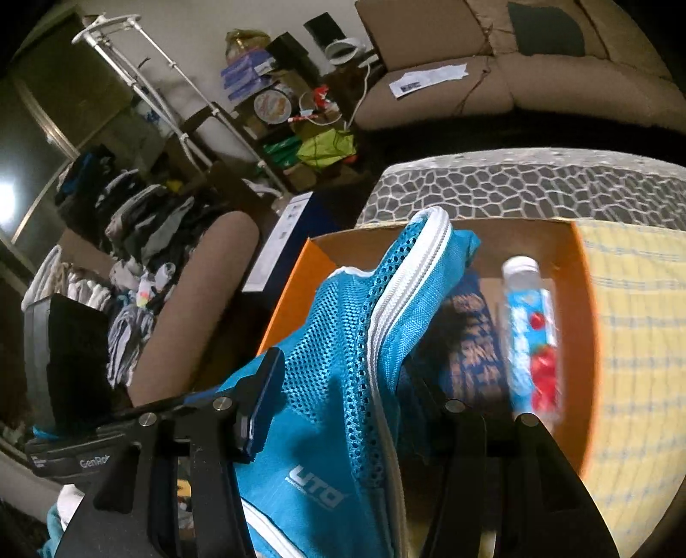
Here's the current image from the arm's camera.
### If I'm looking through this camera, how far away is the plastic bottle @ (530, 339)?
around 0.17 meters

### What is the Euclidean distance between the spot at pixel (478, 326) and the plastic bottle @ (530, 339)?
around 0.05 meters

### Distance of the spot at pixel (483, 160) from the lens?
around 0.38 meters

### From the camera's point of view, is the spot at pixel (356, 183) or the spot at pixel (373, 87) farther away?
the spot at pixel (356, 183)

### depth of the spot at pixel (478, 326)
around 0.21 meters

### Find the distance between the spot at pixel (184, 275) and the camera.
around 0.69 meters

### The spot at pixel (472, 353) — depth?
around 0.20 meters

